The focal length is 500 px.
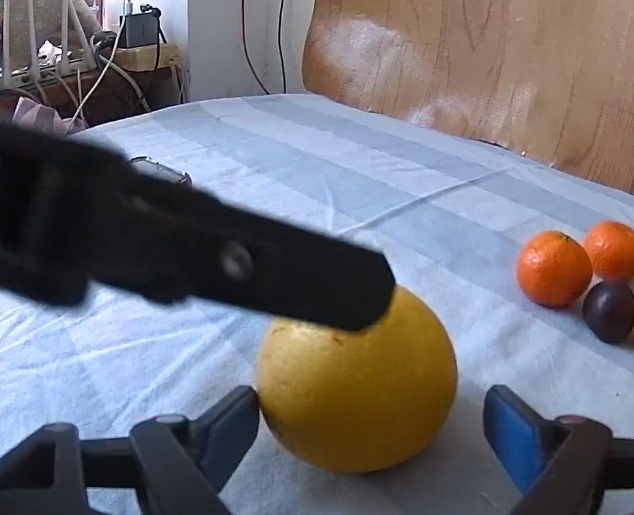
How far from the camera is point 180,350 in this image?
21.3 centimetres

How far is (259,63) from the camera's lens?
794mm

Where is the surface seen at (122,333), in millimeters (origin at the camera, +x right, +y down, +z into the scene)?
(-91, 35, 225)

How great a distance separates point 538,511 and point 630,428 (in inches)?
5.51

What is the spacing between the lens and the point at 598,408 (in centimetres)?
17.3

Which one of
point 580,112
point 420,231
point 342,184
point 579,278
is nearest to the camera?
point 579,278

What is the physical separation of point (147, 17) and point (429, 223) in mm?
606

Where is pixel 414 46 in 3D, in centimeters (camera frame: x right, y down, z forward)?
(11.7, -26.5, 59.3)

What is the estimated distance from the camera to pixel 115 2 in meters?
0.901

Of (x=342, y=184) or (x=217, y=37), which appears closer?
(x=342, y=184)

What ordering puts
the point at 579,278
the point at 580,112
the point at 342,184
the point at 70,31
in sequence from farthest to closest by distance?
1. the point at 70,31
2. the point at 580,112
3. the point at 342,184
4. the point at 579,278

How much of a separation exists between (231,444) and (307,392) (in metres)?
0.026

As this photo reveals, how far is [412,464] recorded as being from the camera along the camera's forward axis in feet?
0.516

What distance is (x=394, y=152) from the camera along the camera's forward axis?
1.491ft

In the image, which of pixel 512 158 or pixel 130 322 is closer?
pixel 130 322

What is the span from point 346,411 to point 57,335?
0.538 ft

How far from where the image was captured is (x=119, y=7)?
0.893m

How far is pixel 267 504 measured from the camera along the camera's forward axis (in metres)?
0.145

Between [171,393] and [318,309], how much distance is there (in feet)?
0.383

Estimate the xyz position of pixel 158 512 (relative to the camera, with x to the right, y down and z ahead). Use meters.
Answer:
(-0.023, 0.035, 0.063)

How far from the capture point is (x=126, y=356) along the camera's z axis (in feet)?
0.690

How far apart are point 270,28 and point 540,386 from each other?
0.742 m

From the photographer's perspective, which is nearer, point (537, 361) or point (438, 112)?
point (537, 361)
